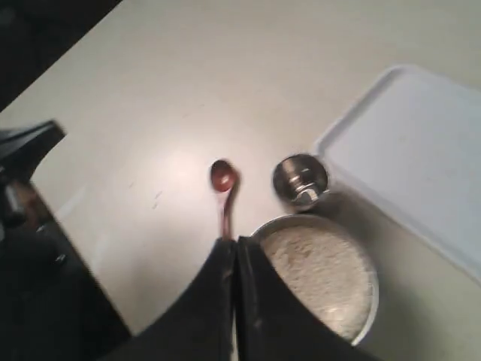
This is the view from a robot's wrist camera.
Determine the physical width of the cup at pixel (301, 180). [centimetres] Answer in a sentence.
Edge to edge, the cup at pixel (301, 180) spans 6.0cm.
Between the tray at pixel (421, 150) and the bowl at pixel (319, 218), which is nearer the lens? Answer in a sentence.
Of the bowl at pixel (319, 218) and the tray at pixel (421, 150), the lower depth value goes to the bowl.
Compute the depth of the cup at pixel (301, 180) in camera coordinates. [centimetres] Answer in a sentence.
The distance between the camera and the cup at pixel (301, 180) comes out to 42.0cm.
Give me the range from the camera to the spoon at pixel (223, 180). [centimetres] Answer in a sentence.
From where the picture was taken, the spoon at pixel (223, 180) is about 52.1cm away.
